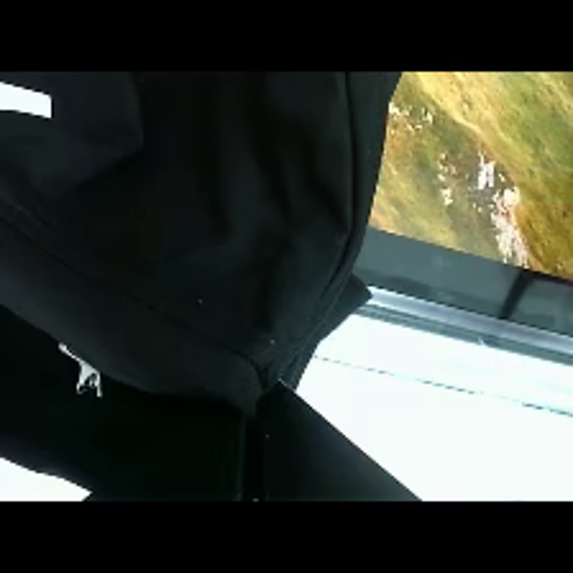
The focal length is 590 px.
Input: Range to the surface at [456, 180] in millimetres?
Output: 368 millimetres.
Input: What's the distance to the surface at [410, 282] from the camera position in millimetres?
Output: 404 millimetres.
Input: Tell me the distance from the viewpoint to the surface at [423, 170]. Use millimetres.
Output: 365 millimetres.
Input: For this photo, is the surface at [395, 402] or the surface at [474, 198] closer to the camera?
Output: The surface at [474, 198].
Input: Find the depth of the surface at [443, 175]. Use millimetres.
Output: 367 millimetres.
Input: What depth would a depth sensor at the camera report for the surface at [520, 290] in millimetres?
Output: 408 millimetres.
